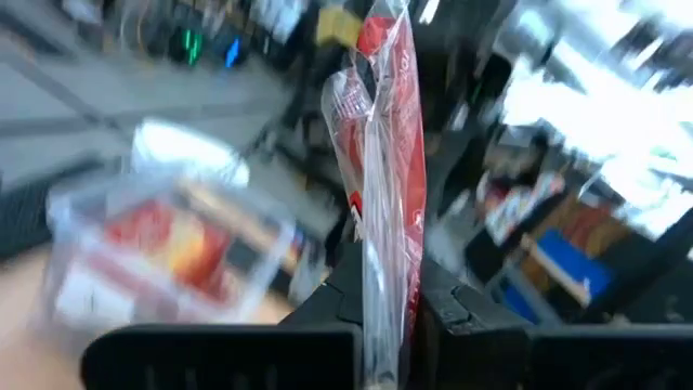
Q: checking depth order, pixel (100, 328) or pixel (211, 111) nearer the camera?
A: Pixel (100, 328), by the look of it.
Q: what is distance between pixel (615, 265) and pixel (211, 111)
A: That's roughly 13.4 ft.
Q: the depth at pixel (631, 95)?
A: It's about 10.9 ft away.
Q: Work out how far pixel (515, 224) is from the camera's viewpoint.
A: It's about 12.7 ft away.
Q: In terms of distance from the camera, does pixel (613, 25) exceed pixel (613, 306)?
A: yes
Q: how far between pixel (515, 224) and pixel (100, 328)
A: Estimated: 13.5 ft.
